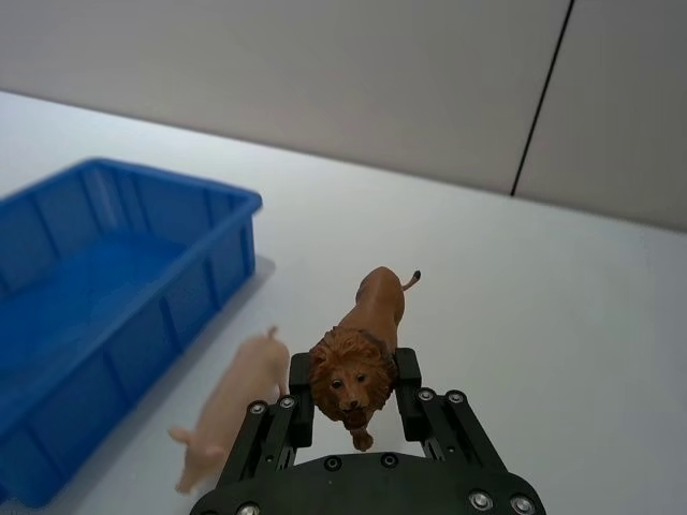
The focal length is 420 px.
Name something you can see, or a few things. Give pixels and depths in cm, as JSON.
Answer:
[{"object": "brown lion", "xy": [360, 352], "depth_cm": 15.7}]

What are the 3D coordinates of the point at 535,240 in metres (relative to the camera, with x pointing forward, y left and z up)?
(0.418, -0.192, 0.017)

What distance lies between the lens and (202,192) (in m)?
0.347

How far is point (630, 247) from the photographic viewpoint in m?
0.411

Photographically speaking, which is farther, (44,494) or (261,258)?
(261,258)

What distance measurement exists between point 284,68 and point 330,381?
47.0 centimetres

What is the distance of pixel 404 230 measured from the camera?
1.410ft

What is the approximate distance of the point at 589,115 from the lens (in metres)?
0.422

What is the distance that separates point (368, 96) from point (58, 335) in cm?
39.8

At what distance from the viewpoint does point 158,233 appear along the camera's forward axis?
391 millimetres

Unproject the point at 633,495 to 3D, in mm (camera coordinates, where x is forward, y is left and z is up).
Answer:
(226, -157, -128)

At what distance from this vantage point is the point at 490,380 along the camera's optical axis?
285 mm

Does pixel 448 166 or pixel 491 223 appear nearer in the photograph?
pixel 491 223

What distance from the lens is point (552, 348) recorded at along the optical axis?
30.8cm

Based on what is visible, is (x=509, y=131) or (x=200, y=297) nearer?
(x=200, y=297)

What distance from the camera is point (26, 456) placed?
0.623 feet

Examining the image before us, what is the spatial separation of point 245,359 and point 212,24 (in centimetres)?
47.2

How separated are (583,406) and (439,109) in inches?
13.40
